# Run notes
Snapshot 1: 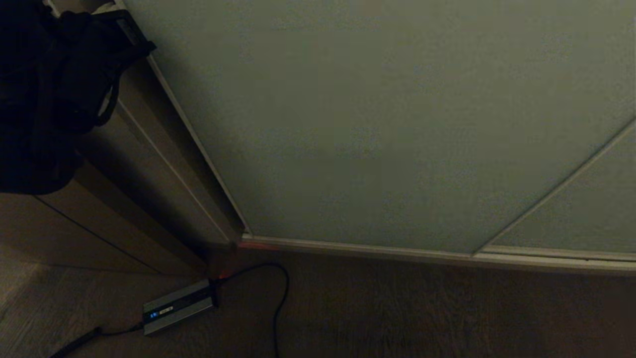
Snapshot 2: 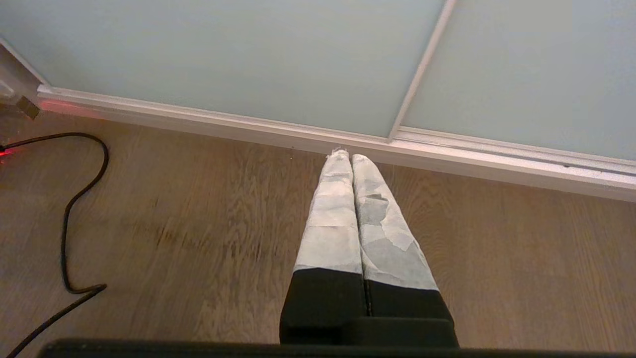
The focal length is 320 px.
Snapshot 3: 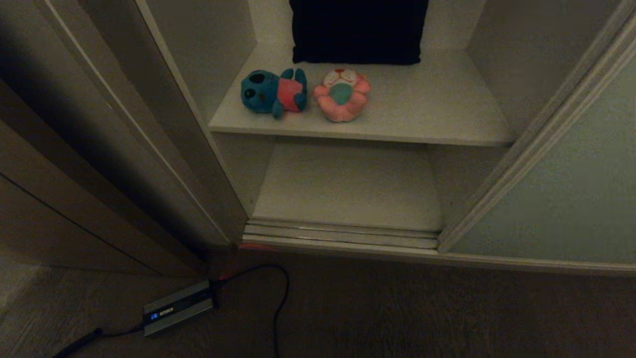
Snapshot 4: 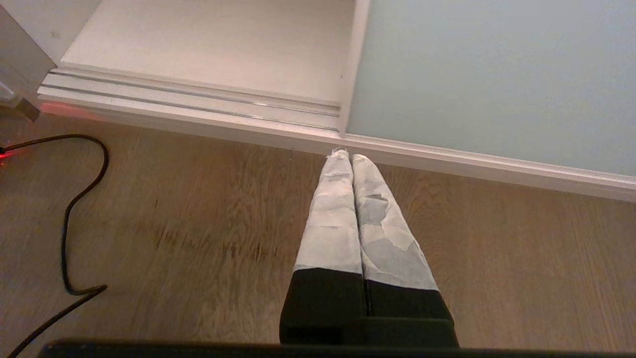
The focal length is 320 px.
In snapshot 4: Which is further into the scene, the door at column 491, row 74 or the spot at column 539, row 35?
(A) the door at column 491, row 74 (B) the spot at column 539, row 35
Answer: A
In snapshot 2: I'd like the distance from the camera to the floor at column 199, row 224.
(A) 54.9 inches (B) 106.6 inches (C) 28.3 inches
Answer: C
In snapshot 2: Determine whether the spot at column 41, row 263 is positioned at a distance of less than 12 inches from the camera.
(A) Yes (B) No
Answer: B
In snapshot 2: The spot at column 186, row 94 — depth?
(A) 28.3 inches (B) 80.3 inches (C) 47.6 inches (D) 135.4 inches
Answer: A
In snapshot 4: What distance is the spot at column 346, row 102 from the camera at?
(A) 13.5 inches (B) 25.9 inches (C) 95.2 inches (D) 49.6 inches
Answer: B
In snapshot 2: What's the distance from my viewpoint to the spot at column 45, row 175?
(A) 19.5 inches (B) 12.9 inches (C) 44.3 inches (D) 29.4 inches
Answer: D
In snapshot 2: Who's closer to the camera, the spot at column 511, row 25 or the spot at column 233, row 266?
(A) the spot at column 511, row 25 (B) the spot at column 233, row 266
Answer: A
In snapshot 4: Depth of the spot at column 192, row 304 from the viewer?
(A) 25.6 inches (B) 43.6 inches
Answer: A
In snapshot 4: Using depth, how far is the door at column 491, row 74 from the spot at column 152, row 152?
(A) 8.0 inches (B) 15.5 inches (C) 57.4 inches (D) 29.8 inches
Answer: D
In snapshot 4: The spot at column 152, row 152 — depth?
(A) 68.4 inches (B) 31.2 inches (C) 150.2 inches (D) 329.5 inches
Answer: B
